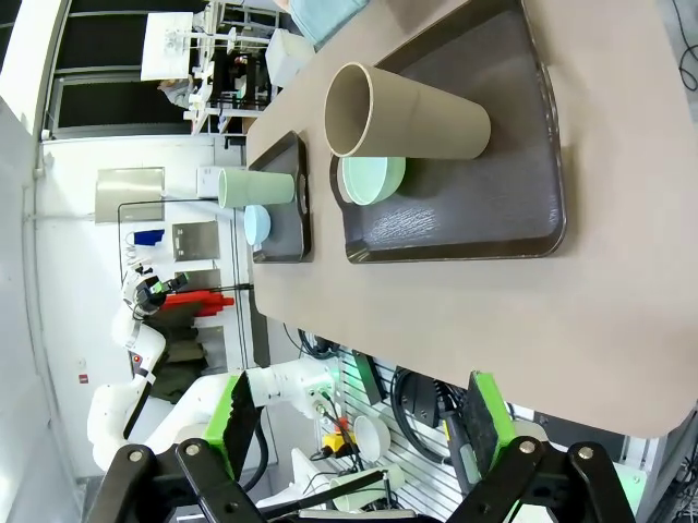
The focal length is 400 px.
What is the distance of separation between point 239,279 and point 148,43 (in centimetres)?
278.0

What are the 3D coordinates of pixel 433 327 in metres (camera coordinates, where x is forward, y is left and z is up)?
(0.506, -0.104, -0.074)

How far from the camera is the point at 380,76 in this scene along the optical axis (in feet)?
0.98

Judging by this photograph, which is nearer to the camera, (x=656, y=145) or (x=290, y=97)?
(x=656, y=145)

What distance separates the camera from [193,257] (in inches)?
166.91

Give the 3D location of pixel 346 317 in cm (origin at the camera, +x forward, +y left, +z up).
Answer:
(71.1, 1.4, -8.4)

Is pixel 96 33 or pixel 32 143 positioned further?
pixel 96 33

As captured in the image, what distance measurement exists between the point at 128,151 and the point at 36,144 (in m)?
1.12

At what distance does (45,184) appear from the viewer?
332.5 centimetres

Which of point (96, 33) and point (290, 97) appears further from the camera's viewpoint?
point (96, 33)

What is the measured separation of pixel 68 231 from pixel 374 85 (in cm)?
447.0

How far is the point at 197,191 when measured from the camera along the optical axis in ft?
13.53

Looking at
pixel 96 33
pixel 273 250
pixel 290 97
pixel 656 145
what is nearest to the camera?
pixel 656 145

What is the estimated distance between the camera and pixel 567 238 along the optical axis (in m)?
0.33

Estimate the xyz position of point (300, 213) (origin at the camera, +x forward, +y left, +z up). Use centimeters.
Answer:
(80.5, 11.1, 12.0)

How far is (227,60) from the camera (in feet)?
9.26

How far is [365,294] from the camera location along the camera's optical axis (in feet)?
2.11

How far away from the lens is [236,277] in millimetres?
4474

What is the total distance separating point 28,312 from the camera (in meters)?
3.07

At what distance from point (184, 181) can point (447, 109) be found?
441.6cm

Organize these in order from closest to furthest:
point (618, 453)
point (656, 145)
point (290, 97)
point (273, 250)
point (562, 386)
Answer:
1. point (656, 145)
2. point (562, 386)
3. point (618, 453)
4. point (290, 97)
5. point (273, 250)

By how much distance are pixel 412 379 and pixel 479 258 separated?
43.5 cm

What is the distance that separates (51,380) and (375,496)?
14.190 ft
